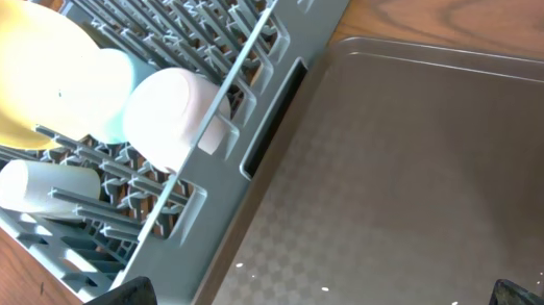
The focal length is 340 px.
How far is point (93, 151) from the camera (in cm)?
38.4
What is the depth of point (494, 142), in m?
0.311
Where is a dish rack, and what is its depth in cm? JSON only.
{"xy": [146, 232], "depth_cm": 29.3}
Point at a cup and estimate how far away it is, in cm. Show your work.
Location: (27, 177)
Endpoints: (44, 215), (50, 164)
Apparent size = √((50 − 44)² + (215 − 164)²) = 51 px
True size ≈ 6.2 cm
Depth = focal length × true size / apparent size = 340 × 6.2 / 51 = 41.3 cm
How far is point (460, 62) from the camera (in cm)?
34.7
